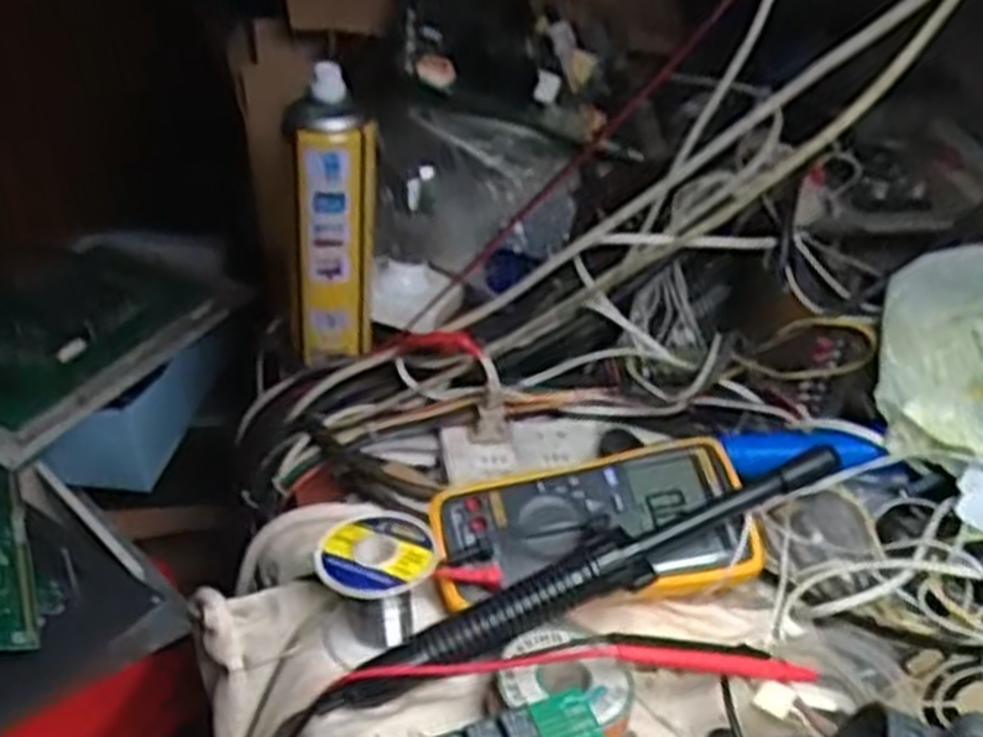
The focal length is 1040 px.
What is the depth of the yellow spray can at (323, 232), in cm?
75.2
